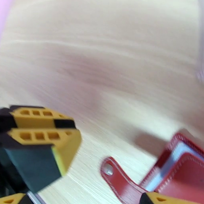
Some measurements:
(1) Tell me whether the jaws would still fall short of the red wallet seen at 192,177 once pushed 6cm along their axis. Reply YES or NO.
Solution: NO
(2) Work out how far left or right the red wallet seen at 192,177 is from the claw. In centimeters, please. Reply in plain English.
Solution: Compared with the fingertips, the red wallet seen at 192,177 sits off to the side by 9.6cm to the right.
